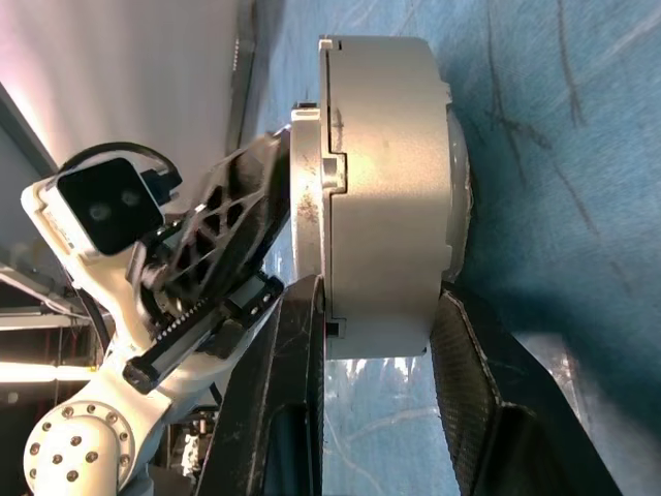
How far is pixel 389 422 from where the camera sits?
0.503 feet

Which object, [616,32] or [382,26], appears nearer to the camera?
[616,32]

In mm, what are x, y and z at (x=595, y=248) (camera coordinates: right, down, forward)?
(53, 0, 80)

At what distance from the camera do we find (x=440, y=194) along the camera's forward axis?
0.262 ft

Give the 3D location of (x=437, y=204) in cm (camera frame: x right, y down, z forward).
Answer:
(2.2, -0.9, 8.0)

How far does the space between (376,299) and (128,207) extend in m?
0.136

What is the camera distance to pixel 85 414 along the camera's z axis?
0.715 ft

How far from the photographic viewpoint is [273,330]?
0.074m

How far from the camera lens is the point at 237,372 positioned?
0.223ft

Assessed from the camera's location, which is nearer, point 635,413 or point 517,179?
point 635,413

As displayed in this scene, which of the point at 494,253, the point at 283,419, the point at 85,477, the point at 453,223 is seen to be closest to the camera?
the point at 283,419

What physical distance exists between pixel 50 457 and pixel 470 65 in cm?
26.0

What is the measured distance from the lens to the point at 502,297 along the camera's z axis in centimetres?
10.3

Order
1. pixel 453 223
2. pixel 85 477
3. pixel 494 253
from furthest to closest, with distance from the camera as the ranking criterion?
pixel 85 477, pixel 494 253, pixel 453 223

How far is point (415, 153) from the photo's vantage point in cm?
8.2

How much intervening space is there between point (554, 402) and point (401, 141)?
5.4cm

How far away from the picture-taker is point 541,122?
9.3 centimetres

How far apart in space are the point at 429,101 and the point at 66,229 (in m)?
0.157

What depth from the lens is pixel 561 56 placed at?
0.089m

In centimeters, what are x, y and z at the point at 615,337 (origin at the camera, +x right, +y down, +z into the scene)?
(5.5, 1.7, 7.6)

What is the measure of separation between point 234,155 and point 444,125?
7.6 cm

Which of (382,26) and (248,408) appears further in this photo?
(382,26)
